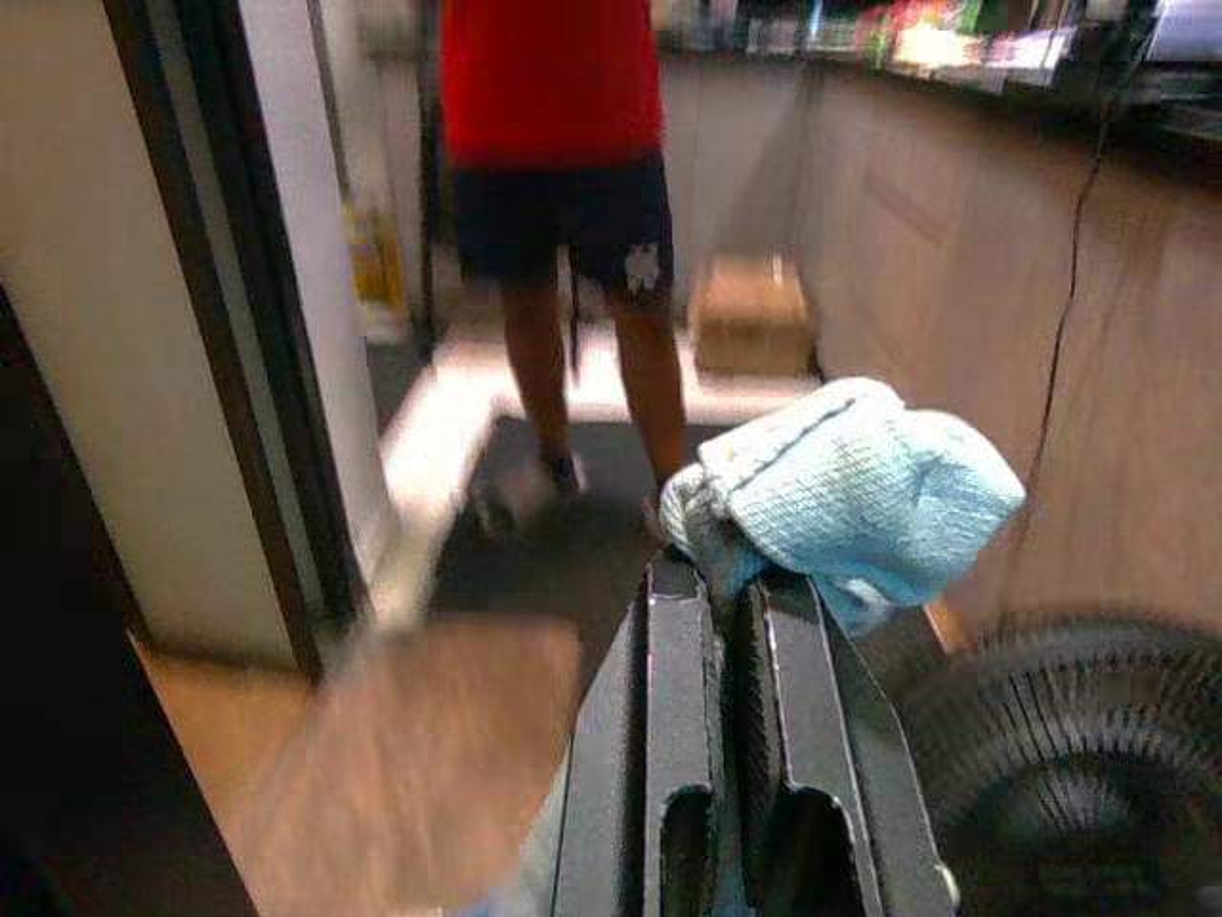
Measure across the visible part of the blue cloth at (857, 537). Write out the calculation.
Actual size ≈ 2.9 cm
Edge pixels: (793, 404), (894, 612)
Size in the image = sqrt((894 - 793)^2 + (612 - 404)^2) = 231 px
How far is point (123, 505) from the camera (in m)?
0.993
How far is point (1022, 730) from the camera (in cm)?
46.3
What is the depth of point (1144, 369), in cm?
77.7
